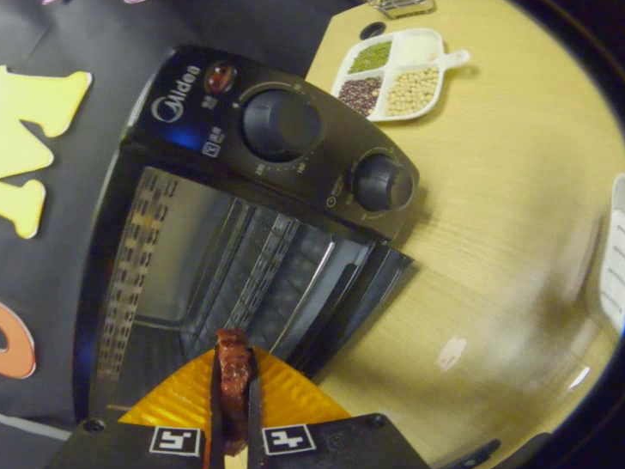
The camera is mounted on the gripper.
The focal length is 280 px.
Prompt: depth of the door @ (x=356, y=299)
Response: 19.1 cm.

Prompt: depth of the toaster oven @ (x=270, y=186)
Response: 12.4 cm.

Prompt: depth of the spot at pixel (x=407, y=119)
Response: 25.5 cm.

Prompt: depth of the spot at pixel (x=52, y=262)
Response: 32.9 cm.

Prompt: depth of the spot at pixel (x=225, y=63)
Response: 9.2 cm.

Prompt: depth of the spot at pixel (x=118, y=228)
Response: 9.6 cm.

